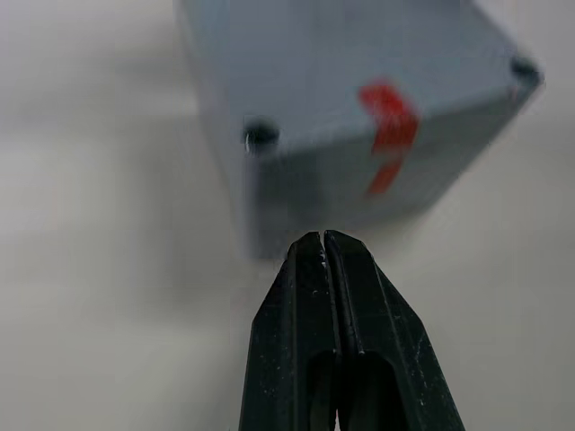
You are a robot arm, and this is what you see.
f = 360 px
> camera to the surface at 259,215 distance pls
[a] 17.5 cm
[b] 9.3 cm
b
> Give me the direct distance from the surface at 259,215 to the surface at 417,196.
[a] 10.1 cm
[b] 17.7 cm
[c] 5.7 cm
c
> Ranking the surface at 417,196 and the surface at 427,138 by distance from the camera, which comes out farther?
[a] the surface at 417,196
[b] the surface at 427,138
a
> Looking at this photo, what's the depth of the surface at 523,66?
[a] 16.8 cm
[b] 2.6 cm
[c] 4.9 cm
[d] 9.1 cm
d
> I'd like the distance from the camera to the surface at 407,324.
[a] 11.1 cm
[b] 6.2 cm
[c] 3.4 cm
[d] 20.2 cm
b
